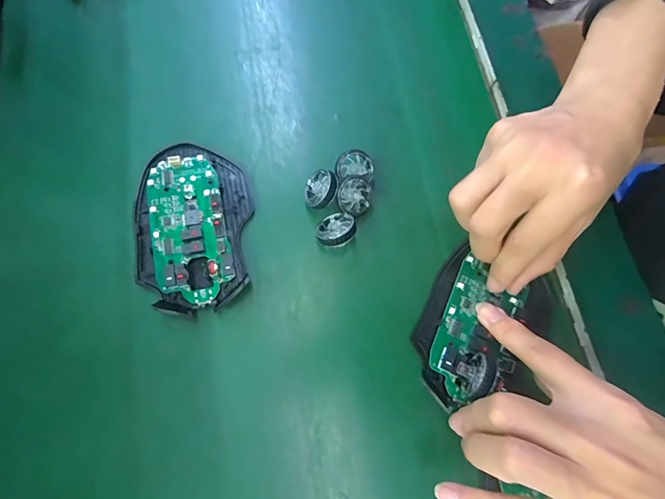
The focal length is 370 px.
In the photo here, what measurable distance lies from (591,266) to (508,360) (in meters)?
0.11

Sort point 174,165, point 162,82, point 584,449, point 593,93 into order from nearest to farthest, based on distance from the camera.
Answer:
point 584,449 → point 593,93 → point 174,165 → point 162,82

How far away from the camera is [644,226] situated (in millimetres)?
294

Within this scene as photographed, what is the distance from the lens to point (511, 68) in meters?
0.30

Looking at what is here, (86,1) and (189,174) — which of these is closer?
(189,174)

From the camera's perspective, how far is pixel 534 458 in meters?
0.16

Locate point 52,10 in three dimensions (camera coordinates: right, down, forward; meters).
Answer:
(-0.217, -0.185, 0.291)

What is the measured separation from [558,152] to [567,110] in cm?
4.3

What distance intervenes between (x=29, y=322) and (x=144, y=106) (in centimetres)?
16.6

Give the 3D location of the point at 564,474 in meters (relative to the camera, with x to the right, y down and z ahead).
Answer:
(0.095, 0.092, 0.153)

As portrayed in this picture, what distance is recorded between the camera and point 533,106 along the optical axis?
0.939 ft

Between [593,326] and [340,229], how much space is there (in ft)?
0.64

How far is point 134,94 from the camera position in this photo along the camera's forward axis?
281 millimetres

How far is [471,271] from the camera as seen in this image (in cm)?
24.1

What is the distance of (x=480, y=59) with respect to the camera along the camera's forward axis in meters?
0.30

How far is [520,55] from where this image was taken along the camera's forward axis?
0.985 feet

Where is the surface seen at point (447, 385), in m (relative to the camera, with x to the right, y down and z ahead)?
(0.069, 0.082, 0.224)

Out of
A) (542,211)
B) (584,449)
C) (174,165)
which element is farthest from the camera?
(174,165)

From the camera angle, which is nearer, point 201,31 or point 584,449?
point 584,449

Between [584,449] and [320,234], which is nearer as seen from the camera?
[584,449]

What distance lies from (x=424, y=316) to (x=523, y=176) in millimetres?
99

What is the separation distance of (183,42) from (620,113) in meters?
0.30

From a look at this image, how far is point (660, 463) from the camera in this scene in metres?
0.15
